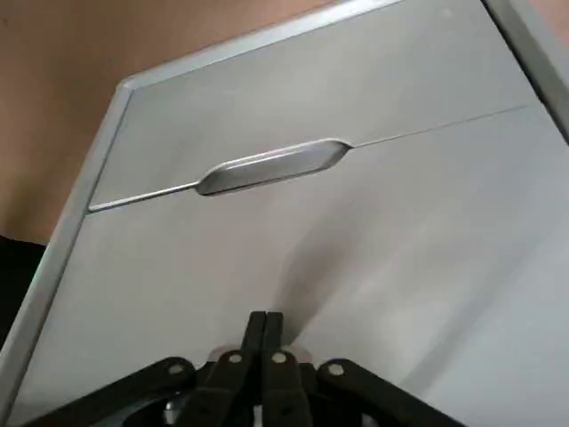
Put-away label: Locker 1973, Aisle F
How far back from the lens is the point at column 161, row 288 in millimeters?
203 mm.
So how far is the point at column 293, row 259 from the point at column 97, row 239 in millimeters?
158 mm.
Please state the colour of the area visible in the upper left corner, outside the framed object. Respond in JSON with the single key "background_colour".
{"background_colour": "brown"}
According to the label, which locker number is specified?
The label specifies locker 1973.
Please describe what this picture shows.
The picture shows a black gripper in front of a smooth, pale grey panel with a raised border, a thin seam across it and an elongated recess along that seam.
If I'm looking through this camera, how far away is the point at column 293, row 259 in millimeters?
181 mm.
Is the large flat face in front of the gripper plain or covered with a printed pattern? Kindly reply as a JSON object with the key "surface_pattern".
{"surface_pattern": "plain"}
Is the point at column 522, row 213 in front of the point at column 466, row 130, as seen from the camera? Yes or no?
Yes.
